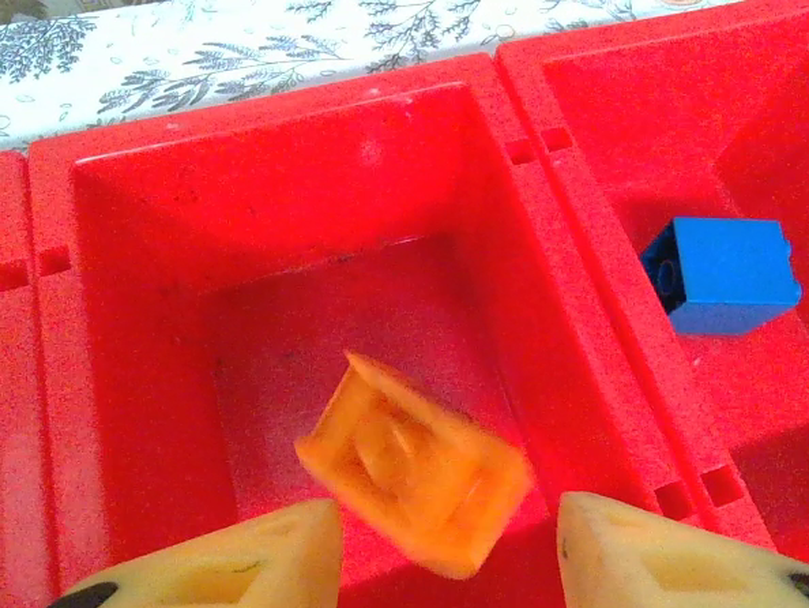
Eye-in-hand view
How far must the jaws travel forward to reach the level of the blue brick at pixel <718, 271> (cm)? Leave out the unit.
9.7
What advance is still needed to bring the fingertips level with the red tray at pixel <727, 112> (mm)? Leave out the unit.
136
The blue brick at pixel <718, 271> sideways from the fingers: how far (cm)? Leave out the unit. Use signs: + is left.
-9.0
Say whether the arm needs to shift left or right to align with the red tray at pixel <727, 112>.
right
